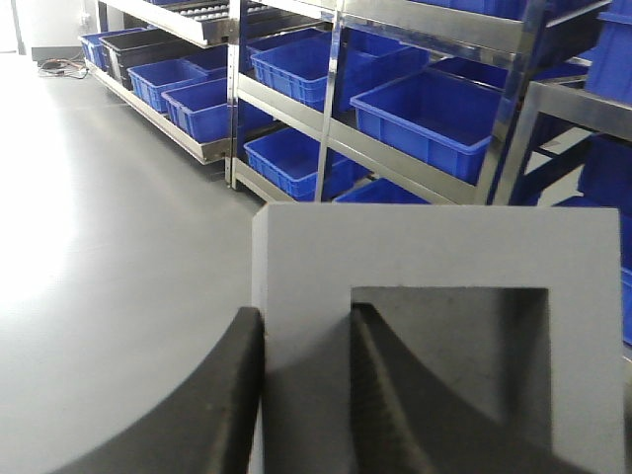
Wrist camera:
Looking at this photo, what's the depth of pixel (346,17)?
Estimated at 1.53 meters.
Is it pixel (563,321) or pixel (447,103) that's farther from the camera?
Pixel (447,103) is farther.
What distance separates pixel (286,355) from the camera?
Pixel (286,355) sits about 0.11 meters away.
